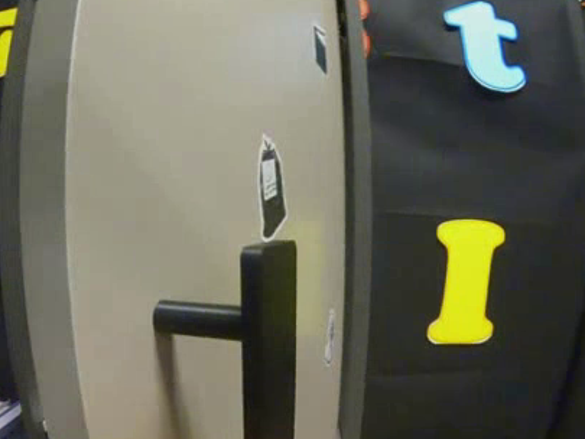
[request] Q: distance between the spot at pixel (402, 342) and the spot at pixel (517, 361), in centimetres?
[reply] 28 cm
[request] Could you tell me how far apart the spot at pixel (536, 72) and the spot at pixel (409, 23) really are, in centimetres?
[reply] 30 cm
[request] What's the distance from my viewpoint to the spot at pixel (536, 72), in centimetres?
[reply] 90 cm
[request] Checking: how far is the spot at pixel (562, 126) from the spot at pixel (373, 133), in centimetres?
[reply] 44 cm
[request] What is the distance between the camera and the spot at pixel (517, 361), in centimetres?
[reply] 91 cm
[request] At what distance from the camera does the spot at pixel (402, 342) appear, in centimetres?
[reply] 91 cm
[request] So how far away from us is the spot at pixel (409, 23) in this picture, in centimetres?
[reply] 90 cm
